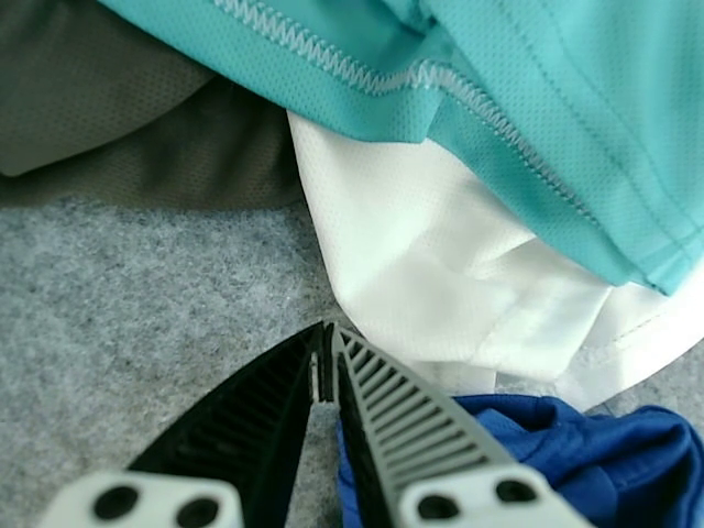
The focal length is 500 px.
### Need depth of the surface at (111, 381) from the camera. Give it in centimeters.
12.6 cm

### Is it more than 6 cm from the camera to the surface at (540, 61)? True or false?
true

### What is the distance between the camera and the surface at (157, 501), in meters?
0.070 m

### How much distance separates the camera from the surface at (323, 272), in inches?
5.3 in

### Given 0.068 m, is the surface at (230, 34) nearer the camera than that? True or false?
false

